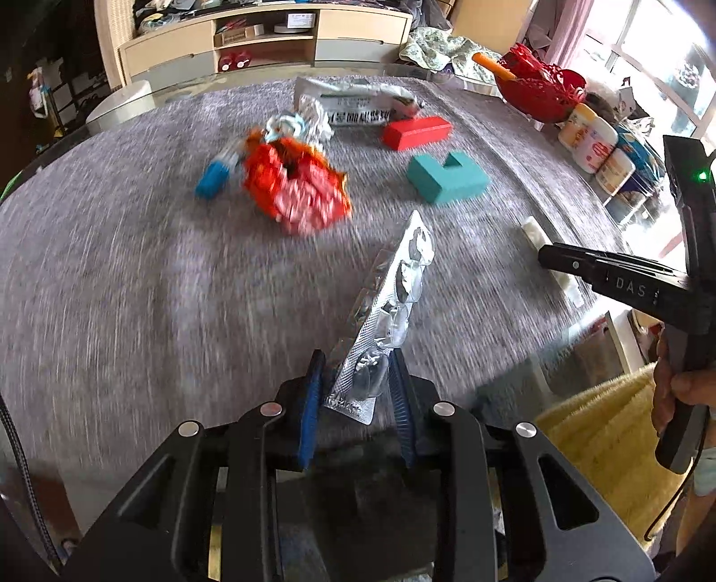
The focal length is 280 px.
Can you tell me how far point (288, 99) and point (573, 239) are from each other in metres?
0.34

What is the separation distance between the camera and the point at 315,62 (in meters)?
1.06

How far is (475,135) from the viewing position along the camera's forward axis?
268 millimetres

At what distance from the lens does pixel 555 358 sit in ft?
0.48

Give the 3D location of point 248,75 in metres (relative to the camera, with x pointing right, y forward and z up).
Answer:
(-0.565, 1.008, 1.080)

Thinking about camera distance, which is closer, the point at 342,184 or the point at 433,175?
the point at 342,184

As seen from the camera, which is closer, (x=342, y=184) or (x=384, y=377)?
(x=384, y=377)

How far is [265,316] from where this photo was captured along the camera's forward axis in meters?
0.14

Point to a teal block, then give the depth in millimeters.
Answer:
(445, 176), 185 millimeters

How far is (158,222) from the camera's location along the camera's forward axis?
0.15 metres

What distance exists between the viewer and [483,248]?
18.2cm

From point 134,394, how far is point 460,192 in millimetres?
253

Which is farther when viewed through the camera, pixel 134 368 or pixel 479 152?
pixel 479 152

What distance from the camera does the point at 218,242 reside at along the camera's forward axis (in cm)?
15.2

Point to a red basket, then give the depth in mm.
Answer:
(541,86), 313 mm

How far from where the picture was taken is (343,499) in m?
0.10

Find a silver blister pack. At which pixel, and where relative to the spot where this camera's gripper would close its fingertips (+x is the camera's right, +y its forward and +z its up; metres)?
(387,309), offset (0.014, -0.003, 0.025)

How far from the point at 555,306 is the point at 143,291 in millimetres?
280

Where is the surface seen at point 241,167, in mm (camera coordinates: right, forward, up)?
(-92, 187, 94)

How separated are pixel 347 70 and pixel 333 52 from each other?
146mm

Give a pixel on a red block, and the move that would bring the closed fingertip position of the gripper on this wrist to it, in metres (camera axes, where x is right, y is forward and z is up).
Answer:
[415, 131], offset (0.051, 0.085, 0.175)

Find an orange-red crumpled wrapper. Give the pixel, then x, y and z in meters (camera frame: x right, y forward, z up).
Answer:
[298, 187], at (-0.035, 0.147, 0.057)

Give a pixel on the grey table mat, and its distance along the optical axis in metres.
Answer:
(133, 292), 0.127 metres
